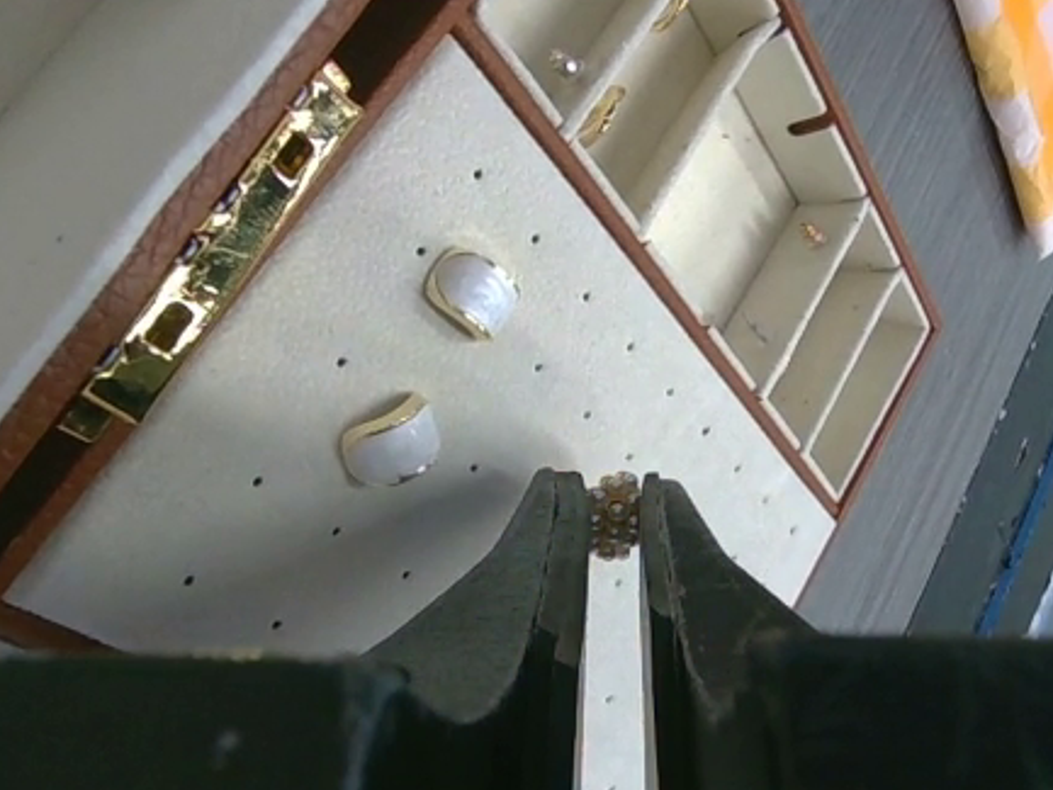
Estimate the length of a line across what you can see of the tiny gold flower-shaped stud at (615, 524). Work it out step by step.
Actual span ≈ 1.4 cm
Edge pixels: (615, 472), (615, 557)
Span in pixels = 557 - 472 = 85 px
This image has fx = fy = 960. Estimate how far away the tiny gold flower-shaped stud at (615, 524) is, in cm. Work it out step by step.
Distance from the camera = focal length × actual span / span in pixels = 960 × 1.4 / 85 = 15.8 cm
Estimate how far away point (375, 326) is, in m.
0.13
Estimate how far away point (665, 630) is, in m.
0.09
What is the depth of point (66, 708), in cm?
3.3
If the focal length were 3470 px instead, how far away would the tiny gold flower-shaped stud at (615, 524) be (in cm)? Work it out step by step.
Distance from the camera = focal length × actual span / span in pixels = 3470 × 1.4 / 85 = 57.2 cm
